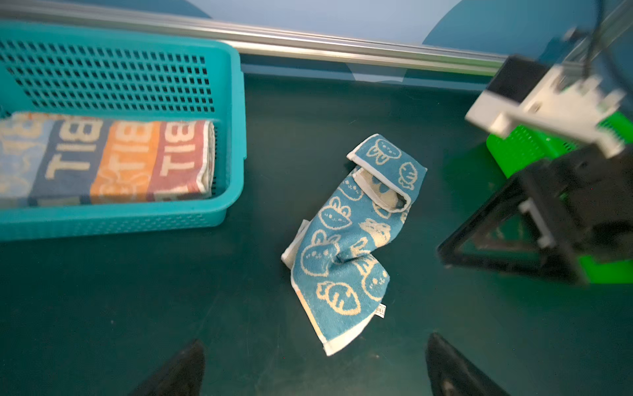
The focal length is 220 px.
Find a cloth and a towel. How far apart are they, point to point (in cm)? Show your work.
Cloth: at (69, 160), depth ~ 27.5 cm
Towel: at (339, 279), depth ~ 27.3 cm
Gap in the image plane ~ 36.4 cm
Depth gap = 27.5 - 27.3 = 0.2 cm
Distance = sqrt(gap in the image plane**2 + depth gap**2) = sqrt(36.4**2 + 0.2**2) = 36.4 cm
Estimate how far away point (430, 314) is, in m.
0.297
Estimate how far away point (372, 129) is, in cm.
42.9
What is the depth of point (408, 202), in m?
0.332
